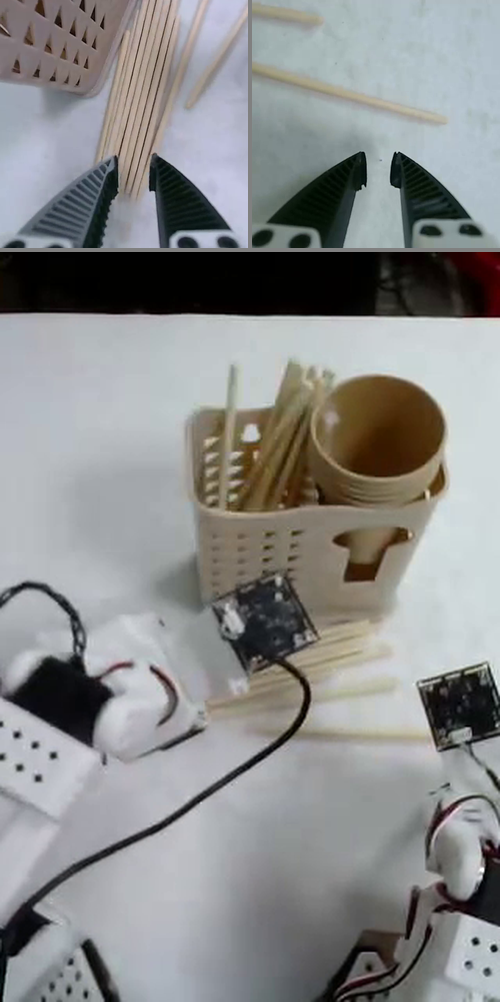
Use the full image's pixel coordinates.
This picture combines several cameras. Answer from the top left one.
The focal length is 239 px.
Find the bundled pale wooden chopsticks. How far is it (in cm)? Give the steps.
Pixel: (140, 100)
Edges: (112, 86), (164, 98)
Size in pixels = √((164 - 112)² + (98 - 86)²) = 53 px
Physical size ≈ 4.4 cm
Distance from the camera = focal length · physical size / size in pixels = 239 · 4.4 / 53 = 19.8 cm
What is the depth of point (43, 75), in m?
0.139
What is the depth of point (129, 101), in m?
0.196
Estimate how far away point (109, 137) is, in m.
0.203
